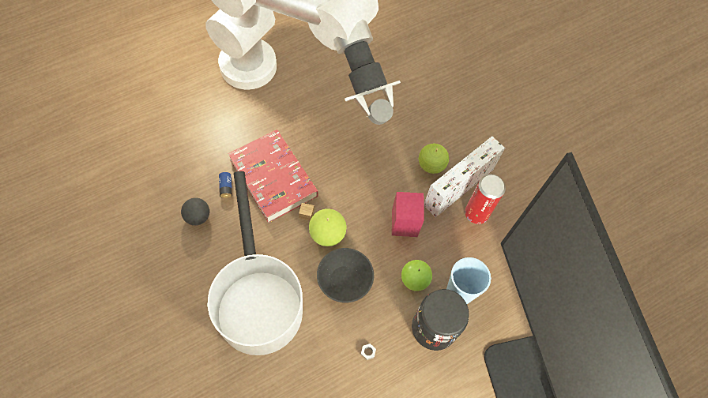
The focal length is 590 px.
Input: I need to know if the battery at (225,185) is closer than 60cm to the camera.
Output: No
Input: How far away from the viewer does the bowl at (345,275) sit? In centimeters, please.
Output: 119.6cm
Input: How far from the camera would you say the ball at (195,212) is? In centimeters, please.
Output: 118.6cm
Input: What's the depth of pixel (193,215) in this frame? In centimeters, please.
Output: 118.7cm
